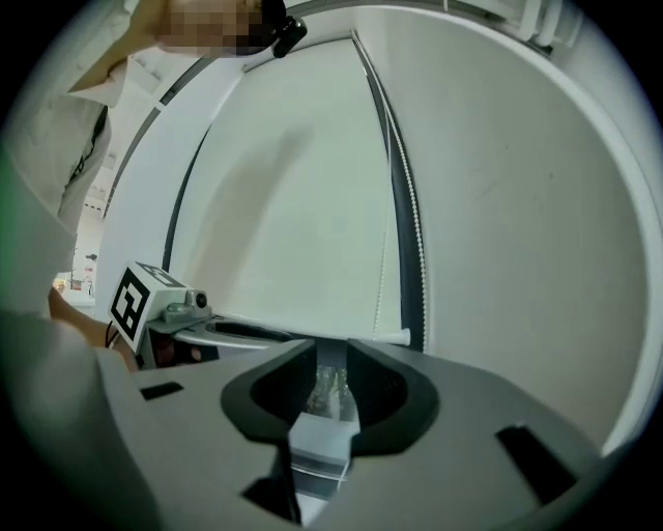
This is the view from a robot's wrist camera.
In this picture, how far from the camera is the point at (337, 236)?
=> 10.4 inches.
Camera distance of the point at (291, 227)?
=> 11.7 inches.
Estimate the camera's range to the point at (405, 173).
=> 9.5 inches.
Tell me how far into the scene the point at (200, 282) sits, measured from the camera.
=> 14.6 inches.
